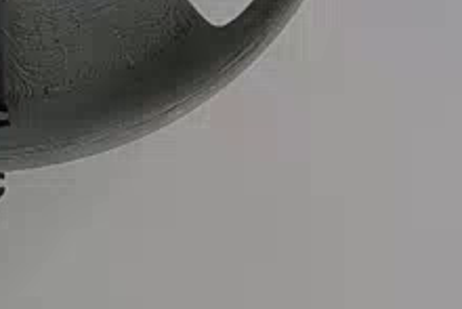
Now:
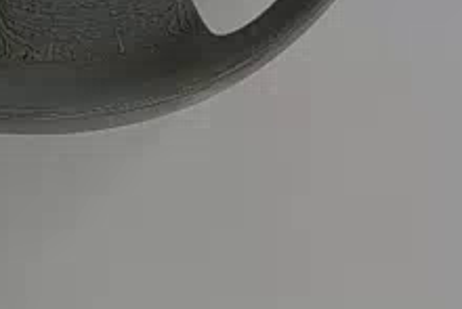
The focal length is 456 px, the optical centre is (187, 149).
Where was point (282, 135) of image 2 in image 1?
[248, 136]
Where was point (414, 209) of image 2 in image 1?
[386, 208]
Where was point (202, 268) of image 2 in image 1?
[173, 258]
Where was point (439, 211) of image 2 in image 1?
[414, 211]
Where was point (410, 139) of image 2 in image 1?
[380, 140]
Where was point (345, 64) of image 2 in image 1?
[310, 68]
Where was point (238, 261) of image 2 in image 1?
[207, 253]
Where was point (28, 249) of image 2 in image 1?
[16, 235]
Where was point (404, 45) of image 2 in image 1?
[370, 49]
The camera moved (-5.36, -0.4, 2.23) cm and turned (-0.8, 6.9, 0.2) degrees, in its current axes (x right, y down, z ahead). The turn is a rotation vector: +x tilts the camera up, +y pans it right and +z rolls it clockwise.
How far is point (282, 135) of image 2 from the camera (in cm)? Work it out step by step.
Match in image 1: (248, 136)
Lens distortion: small
Without the rotation = (248, 136) rotated by (0.8, -6.9, -0.2) degrees = (193, 130)
Parallax in x = 193 - 282 = -89 px
Pixels from centre = 193 - 187 = 6 px
Depth = (focal length * move right - pixels from centre * move ahead) / parallax = (456 * (-5.36) - 6 * 2.23) / (-89) = (-2444.16 - 13.38) / (-89) = -2457.54 / (-89) = 27.6 cm
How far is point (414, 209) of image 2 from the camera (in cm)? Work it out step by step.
Match in image 1: (386, 208)
Lens distortion: small
Without the rotation = (386, 208) rotated by (0.8, -6.9, -0.2) degrees = (324, 199)
Parallax in x = 324 - 414 = -90 px
Pixels from centre = 324 - 187 = 137 px
Depth = (focal length * move right - pixels from centre * move ahead) / parallax = (456 * (-5.36) - 137 * 2.23) / (-90) = (-2444.16 - 305.51) / (-90) = -2749.67 / (-90) = 30.6 cm
